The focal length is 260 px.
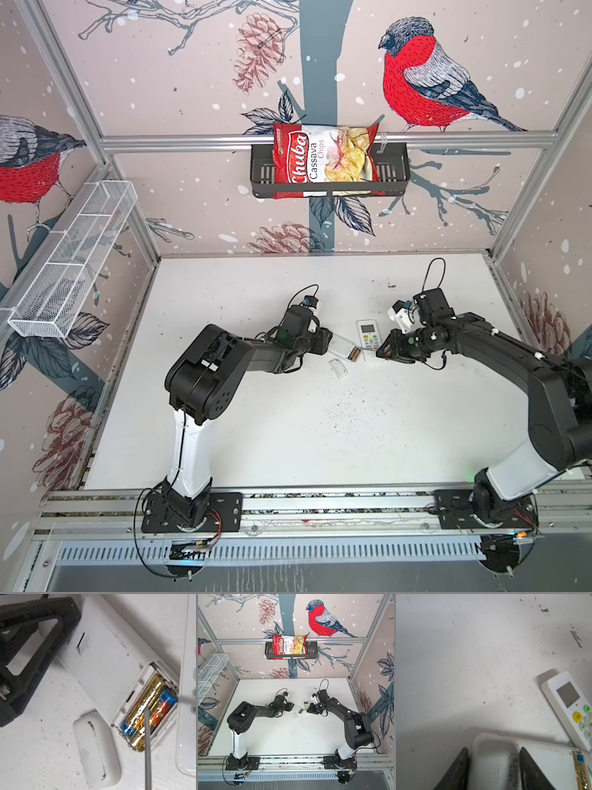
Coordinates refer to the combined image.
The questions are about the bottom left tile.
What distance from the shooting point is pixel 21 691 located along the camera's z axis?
18.4 centimetres

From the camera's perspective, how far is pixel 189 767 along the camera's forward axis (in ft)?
0.439

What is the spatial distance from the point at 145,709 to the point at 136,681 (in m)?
0.017

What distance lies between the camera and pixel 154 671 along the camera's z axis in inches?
6.06

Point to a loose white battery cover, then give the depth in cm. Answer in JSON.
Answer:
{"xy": [96, 748], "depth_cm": 19.5}

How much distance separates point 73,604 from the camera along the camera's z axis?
0.606 ft

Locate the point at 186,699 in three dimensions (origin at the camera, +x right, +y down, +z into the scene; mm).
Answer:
(48, 4, 136)

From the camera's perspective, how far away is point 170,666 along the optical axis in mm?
160

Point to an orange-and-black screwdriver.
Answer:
(147,783)

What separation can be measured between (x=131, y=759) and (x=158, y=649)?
74 mm

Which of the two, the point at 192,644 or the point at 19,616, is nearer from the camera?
the point at 192,644

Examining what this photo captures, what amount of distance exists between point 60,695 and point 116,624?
3.50 inches

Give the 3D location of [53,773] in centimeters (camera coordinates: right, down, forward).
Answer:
(-3.9, 7.2, 24.9)

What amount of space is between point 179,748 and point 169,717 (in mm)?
21

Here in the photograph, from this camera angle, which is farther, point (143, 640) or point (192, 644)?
point (143, 640)

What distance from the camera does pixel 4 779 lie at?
316mm

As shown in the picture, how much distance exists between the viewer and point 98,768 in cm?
19.4

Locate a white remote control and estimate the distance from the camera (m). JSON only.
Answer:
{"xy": [103, 648], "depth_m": 0.177}

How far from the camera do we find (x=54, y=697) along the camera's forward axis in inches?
9.58
